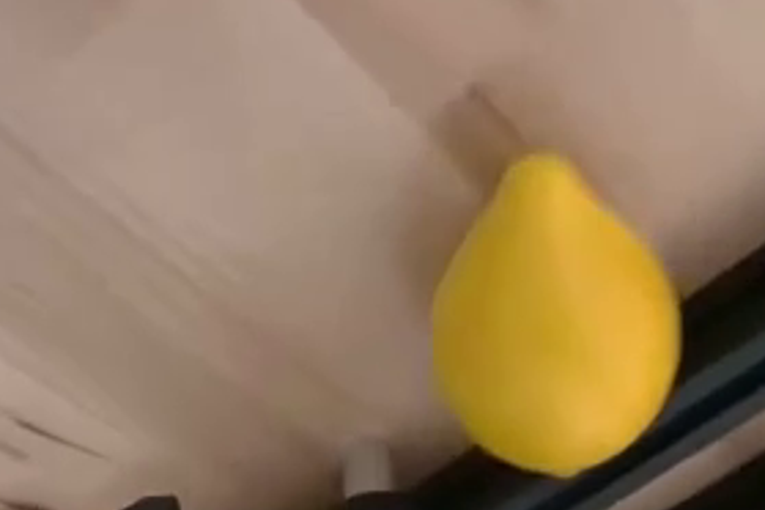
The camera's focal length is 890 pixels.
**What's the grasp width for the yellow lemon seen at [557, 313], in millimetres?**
approximately 43 millimetres

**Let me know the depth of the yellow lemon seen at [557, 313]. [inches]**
approximately 5.8 inches

